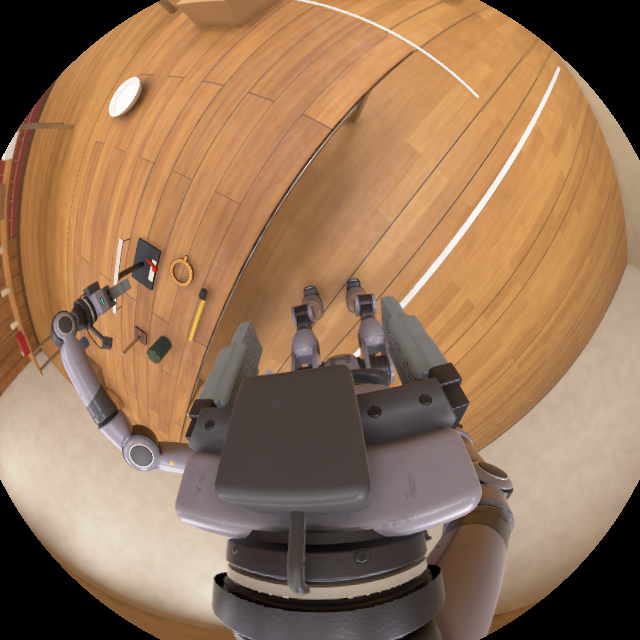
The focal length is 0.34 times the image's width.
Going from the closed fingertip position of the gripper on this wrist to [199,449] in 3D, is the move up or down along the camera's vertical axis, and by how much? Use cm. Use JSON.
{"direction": "down", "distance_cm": 4.4}

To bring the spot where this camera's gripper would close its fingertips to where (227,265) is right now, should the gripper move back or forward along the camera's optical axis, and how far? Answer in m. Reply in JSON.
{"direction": "forward", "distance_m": 0.483}

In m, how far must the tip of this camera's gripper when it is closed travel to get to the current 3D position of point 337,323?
1.451

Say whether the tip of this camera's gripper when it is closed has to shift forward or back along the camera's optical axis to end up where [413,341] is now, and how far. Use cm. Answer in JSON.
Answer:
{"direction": "back", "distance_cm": 5.7}

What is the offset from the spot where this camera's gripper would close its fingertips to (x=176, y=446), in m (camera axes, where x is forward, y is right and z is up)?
(0.176, -0.307, -0.268)

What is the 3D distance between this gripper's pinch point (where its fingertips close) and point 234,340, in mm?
61

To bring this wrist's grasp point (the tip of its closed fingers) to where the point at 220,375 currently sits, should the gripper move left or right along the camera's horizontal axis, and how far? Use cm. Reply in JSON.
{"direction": "left", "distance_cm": 5.2}

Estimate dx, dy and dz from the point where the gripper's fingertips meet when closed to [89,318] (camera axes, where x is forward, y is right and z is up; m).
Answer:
(0.095, -0.460, 0.007)

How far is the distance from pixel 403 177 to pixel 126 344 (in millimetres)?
1889

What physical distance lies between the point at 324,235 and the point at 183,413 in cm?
144.7

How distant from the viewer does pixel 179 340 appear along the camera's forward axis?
31.29 inches

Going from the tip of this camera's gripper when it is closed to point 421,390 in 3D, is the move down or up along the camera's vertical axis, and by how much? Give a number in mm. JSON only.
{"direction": "down", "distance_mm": 21}

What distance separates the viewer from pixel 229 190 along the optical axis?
0.523 meters

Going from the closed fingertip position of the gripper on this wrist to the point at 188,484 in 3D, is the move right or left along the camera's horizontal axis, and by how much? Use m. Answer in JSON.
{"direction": "left", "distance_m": 0.041}

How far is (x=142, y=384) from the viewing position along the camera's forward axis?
97.5 centimetres

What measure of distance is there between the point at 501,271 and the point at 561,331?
199.8 cm

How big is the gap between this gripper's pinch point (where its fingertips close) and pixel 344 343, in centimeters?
155.9

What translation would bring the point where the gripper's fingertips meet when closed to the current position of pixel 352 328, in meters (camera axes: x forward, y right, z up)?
(1.466, 0.249, -0.061)

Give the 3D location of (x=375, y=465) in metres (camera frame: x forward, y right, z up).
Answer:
(0.048, 0.015, -0.039)

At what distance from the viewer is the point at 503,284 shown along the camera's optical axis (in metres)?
1.399
